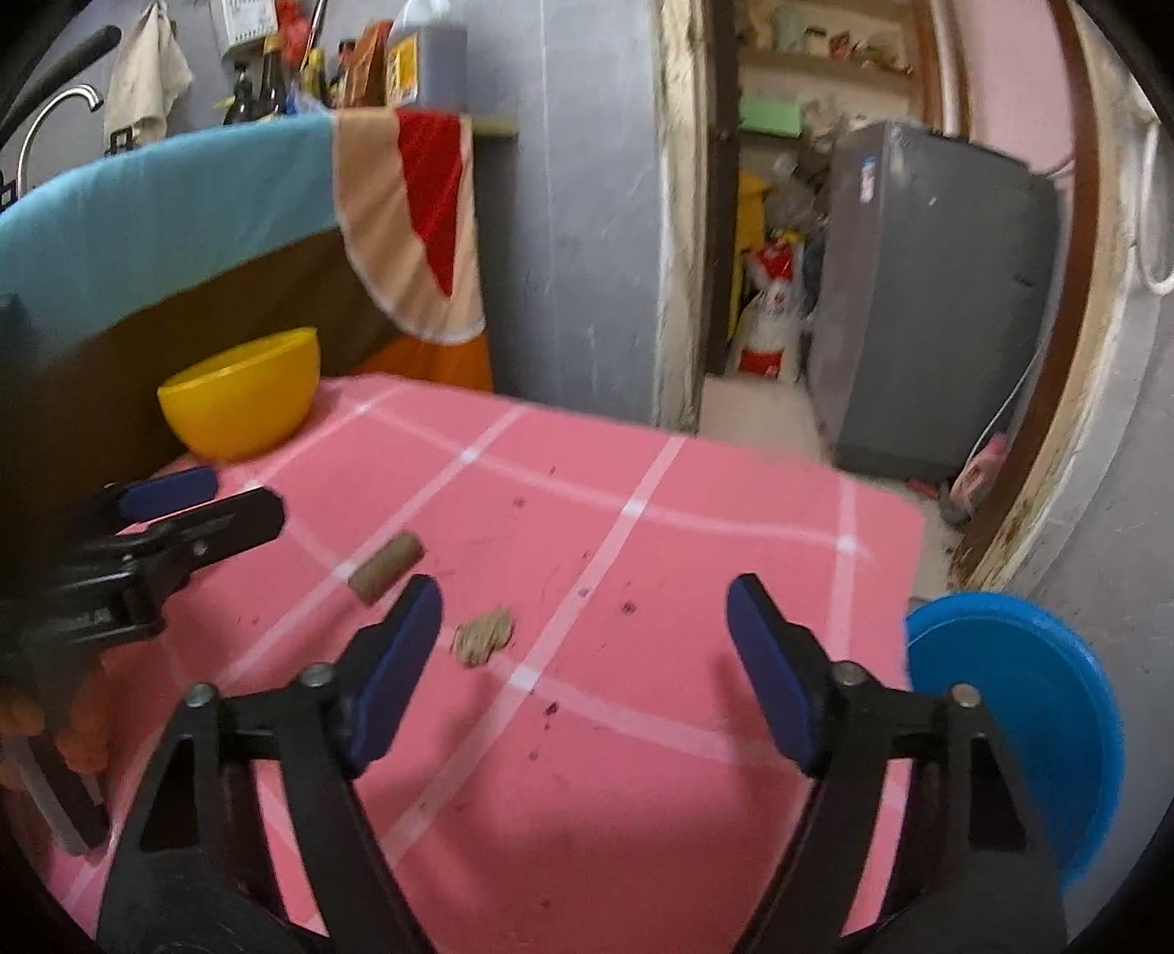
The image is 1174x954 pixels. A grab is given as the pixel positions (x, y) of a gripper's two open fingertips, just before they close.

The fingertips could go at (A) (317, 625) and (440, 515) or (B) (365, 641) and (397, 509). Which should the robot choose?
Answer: A

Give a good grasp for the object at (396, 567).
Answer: [[322, 624], [449, 522]]

